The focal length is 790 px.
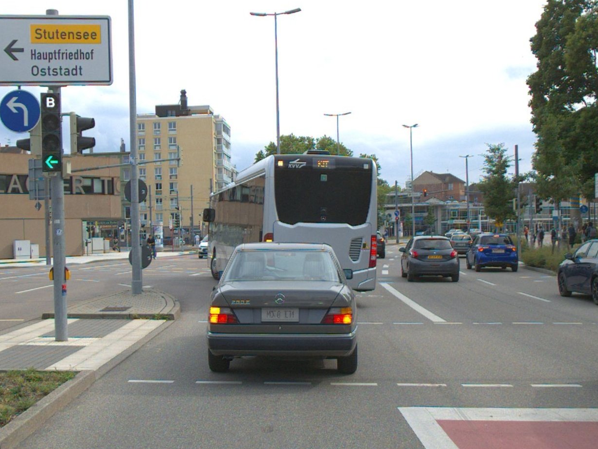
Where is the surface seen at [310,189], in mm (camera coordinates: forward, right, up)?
(16774, 240, 704)

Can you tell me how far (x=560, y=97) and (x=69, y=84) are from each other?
4242 cm

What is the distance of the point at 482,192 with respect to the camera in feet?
168

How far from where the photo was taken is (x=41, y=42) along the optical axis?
11.1m

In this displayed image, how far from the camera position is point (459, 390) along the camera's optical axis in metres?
8.10

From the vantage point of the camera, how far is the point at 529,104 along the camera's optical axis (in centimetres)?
5596

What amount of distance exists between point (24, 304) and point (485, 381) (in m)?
12.4

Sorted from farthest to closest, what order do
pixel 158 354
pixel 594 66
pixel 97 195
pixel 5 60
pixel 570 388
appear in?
1. pixel 97 195
2. pixel 594 66
3. pixel 5 60
4. pixel 158 354
5. pixel 570 388

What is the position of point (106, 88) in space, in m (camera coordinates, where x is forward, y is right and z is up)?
(13.41, -3.30, 2.23)

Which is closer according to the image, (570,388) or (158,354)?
(570,388)

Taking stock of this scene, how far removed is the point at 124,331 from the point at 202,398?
17.4ft

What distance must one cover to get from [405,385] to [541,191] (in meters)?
25.8

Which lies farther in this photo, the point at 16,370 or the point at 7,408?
the point at 16,370

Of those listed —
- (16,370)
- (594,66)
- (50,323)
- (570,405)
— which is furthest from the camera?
(594,66)

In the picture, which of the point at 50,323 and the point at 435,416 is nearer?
the point at 435,416

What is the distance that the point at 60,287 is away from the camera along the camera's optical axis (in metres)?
23.4

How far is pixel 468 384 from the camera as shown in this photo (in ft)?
27.6

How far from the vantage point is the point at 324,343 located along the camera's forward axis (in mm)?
7769

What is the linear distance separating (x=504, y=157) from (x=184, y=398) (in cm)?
4666

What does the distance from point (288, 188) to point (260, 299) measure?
8.87 meters

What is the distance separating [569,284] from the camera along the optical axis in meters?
20.3

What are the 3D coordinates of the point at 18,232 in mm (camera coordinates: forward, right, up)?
(57854, -20958, -538)

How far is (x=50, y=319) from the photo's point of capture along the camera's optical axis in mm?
14266
